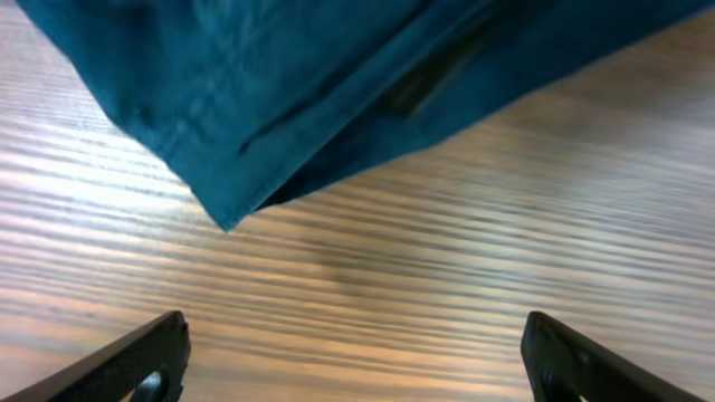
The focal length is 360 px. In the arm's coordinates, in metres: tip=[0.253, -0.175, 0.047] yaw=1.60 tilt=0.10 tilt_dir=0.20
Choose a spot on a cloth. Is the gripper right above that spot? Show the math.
Cloth: pixel (241, 83)
Going straight down, the gripper lands at: (353, 208)
Error right in the image ≈ -0.036 m
Error up in the image ≈ 0.049 m
Image right, in the arm's axes = (cos(yaw), sin(yaw)) = (cos(1.60), sin(1.60)) = (-0.029, 1.000)
Image up, in the arm's axes = (-sin(yaw), cos(yaw)) = (-1.000, -0.029)
Move = error right · image right + error up · image up = -0.036 · (-0.029, 1.000) + 0.049 · (-1.000, -0.029) = (-0.048, -0.037) m
Target = tip + move = (0.253, -0.175) + (-0.048, -0.037) = (0.205, -0.212) m
Length of the move = √((-0.048)² + (-0.037)²) = 0.061 m
Lined up (within 0.02 m)? 0.061 ≥ 0.02, so no
